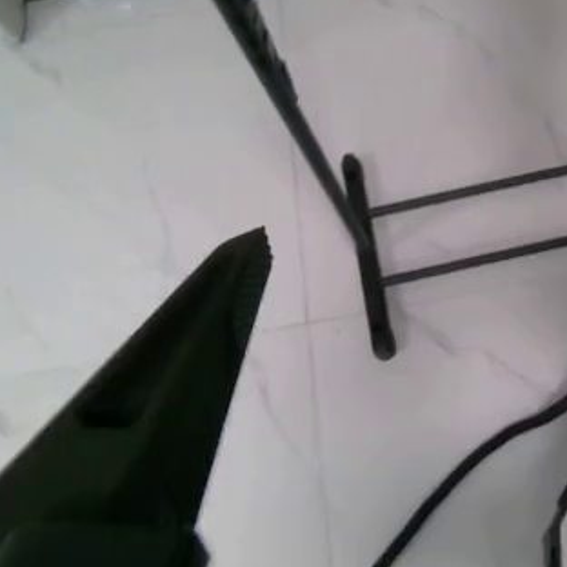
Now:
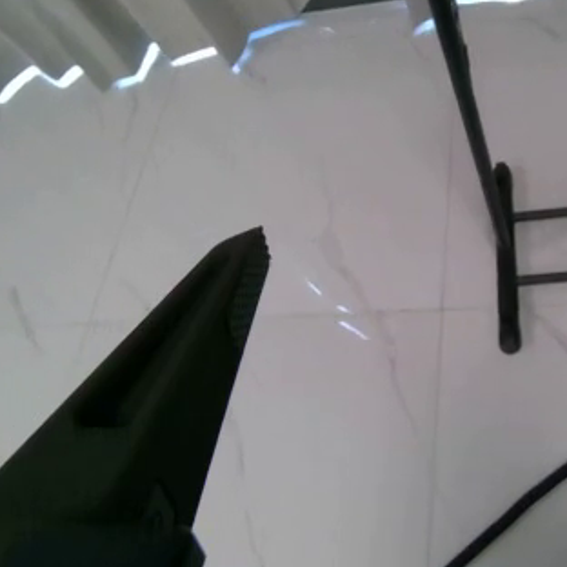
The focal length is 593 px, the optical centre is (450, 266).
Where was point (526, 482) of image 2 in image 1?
[418, 489]
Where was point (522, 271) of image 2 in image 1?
[387, 271]
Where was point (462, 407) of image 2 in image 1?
[344, 425]
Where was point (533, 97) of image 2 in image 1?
[373, 75]
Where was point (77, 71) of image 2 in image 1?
out of view
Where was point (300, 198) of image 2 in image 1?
[126, 216]
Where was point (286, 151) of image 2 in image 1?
[99, 161]
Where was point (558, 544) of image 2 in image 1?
[458, 543]
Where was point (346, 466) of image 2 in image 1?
[229, 509]
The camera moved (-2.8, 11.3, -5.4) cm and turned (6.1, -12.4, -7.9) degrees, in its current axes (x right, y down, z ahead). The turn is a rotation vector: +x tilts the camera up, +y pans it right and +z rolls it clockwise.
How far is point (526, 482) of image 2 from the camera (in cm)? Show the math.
Same point in image 1: (418, 489)
Lens distortion: small
Corrected for the turn = (418, 489) rotated by (-6.1, 12.4, 7.9) degrees = (512, 568)
Disparity in y = 568 - 482 = 86 px
Pixels from centre = 568 - 266 = 302 px
Depth = (focal length × move down - pixels from centre × move ahead) / disparity = (593 × 11.3 - 302 × (-5.4)) / 86 = (6700.9 - (-1630.8)) / 86 = 8331.7 / 86 = 96.9 cm
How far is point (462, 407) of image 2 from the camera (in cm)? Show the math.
Same point in image 1: (344, 425)
Lens distortion: small
Corrected for the turn = (344, 425) rotated by (-6.1, 12.4, 7.9) degrees = (446, 483)
Disparity in y = 483 - 407 = 76 px
Pixels from centre = 483 - 266 = 217 px
Depth = (focal length × move down - pixels from centre × move ahead) / disparity = (593 × 11.3 - 217 × (-5.4)) / 76 = (6700.9 - (-1171.8)) / 76 = 7872.7 / 76 = 103.6 cm
